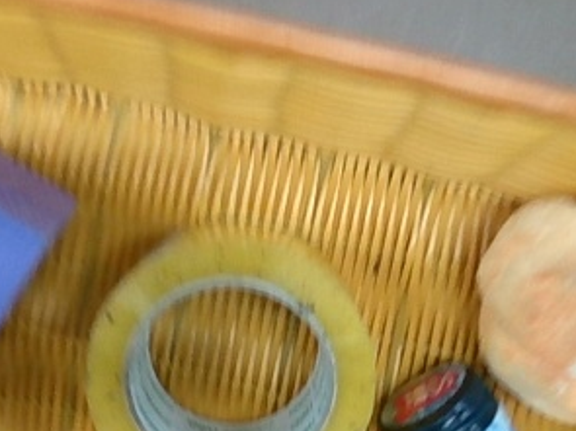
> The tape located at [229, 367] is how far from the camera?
33 cm
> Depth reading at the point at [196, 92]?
28 cm
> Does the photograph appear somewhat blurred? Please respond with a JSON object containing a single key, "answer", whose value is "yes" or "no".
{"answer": "yes"}
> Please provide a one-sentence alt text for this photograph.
A roll of yellowish tape lies in a woven basket among several partly visible objects.
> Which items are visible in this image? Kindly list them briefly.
Woven basket, tape roll, purple-blue object, dark-capped container, pale rounded object
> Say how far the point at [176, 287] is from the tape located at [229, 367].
7 cm
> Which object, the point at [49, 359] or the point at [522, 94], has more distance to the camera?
the point at [49, 359]
